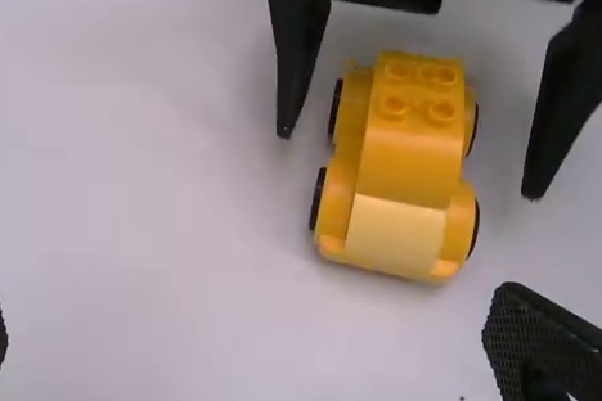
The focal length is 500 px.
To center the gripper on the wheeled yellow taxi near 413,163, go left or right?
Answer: right
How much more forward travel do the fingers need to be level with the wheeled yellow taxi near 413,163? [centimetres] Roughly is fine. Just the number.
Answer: 7
